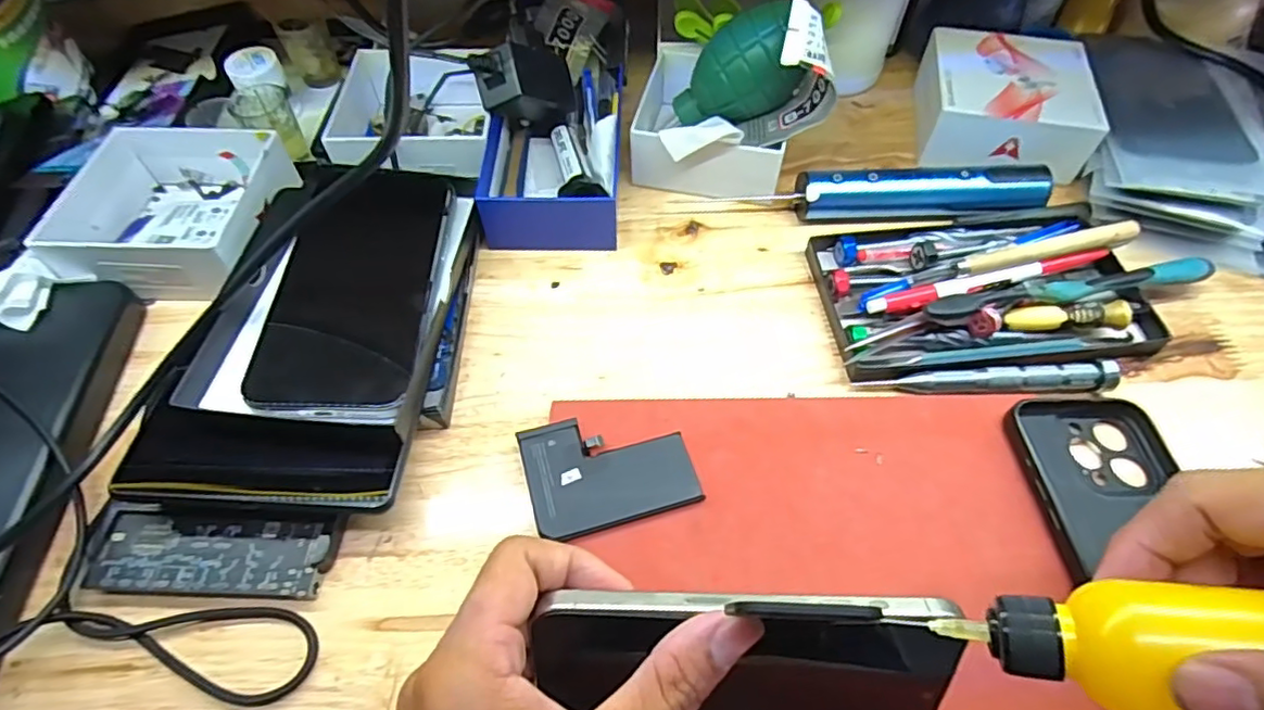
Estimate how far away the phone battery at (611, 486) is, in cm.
30.1
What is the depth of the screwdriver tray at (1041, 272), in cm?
35.8
